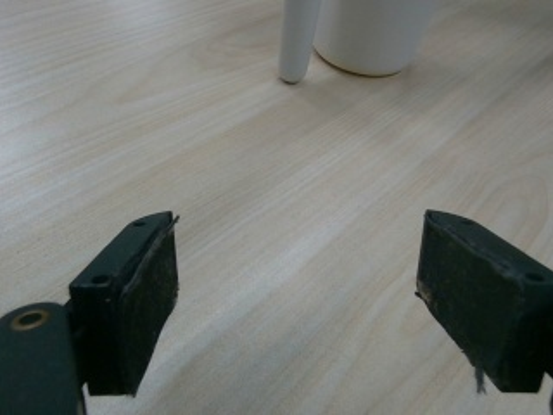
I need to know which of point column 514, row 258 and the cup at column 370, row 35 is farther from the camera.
cup at column 370, row 35
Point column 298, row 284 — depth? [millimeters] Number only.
142
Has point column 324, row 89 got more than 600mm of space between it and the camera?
Nope.
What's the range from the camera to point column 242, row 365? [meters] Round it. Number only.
0.12
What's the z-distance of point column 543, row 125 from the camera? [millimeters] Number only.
231
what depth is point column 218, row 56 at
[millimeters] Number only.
239
